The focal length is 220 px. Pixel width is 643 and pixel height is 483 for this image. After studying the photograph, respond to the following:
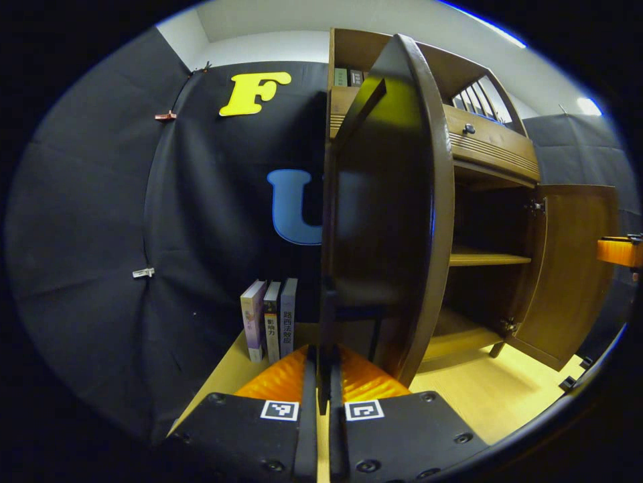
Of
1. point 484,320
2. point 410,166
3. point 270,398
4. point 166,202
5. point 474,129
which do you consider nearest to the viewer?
point 270,398

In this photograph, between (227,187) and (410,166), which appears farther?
(227,187)

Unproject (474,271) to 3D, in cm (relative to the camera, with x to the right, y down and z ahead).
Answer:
(56.6, 12.1, 64.0)

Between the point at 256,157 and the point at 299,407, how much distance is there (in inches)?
32.74

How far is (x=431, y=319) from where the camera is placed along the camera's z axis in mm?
83

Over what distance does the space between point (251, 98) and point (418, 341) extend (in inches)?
40.10

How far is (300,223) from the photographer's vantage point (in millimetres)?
772

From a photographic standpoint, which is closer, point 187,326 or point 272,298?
point 272,298

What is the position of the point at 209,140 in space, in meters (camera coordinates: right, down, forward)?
(-0.453, -0.467, 0.693)

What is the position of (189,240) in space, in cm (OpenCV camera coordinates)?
(-51.9, -0.7, 72.8)

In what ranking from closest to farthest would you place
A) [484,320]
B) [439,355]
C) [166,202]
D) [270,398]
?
[270,398] < [439,355] < [484,320] < [166,202]

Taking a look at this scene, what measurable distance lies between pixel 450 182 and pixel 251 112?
2.988 ft

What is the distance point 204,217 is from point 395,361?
82.1 cm

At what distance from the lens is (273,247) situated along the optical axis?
775mm

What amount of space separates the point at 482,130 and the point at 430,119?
1.565ft

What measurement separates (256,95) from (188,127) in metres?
0.329

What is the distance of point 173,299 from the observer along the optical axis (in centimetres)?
71.0

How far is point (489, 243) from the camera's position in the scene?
0.563 m

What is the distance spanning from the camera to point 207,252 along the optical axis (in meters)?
0.751

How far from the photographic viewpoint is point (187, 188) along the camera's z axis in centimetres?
69.8

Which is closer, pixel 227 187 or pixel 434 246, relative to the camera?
pixel 434 246

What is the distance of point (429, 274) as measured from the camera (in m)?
0.079

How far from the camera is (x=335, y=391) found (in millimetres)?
74
